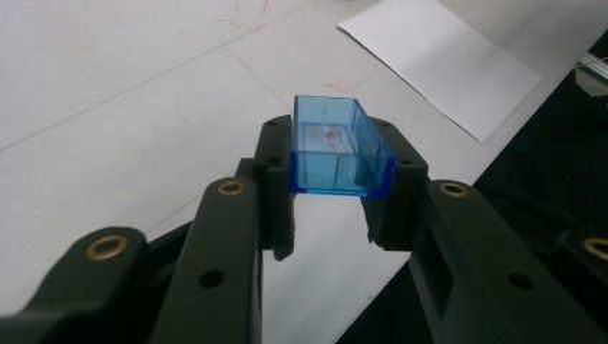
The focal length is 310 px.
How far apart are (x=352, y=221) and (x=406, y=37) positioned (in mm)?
180

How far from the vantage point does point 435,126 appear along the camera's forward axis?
0.23 m

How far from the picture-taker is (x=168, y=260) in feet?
0.24

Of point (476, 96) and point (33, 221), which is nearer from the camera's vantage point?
point (33, 221)

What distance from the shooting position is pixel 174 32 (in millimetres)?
236

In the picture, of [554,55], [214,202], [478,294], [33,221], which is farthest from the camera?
[554,55]

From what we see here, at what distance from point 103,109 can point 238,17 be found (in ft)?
0.42

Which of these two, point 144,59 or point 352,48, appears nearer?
point 144,59

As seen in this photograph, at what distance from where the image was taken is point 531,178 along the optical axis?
247mm

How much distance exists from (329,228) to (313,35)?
6.48 inches

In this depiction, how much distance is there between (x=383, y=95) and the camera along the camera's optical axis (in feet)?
0.77

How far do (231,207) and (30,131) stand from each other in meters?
0.18

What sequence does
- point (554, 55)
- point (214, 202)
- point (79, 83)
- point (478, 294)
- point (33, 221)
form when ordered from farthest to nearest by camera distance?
point (554, 55)
point (79, 83)
point (33, 221)
point (214, 202)
point (478, 294)

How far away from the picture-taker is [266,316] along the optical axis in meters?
0.15

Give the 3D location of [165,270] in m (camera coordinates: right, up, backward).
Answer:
(-0.030, -0.021, -0.067)

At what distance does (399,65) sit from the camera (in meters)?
0.25

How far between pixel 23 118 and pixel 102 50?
68 millimetres

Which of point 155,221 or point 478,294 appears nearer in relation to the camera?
point 478,294

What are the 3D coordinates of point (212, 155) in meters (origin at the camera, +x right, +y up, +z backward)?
(-0.055, 0.010, -0.192)

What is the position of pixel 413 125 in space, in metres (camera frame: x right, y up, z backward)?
(0.081, 0.034, -0.227)

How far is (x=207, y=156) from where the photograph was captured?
0.626ft

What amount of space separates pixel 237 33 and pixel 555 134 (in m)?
0.33

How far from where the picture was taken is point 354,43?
25.8 cm
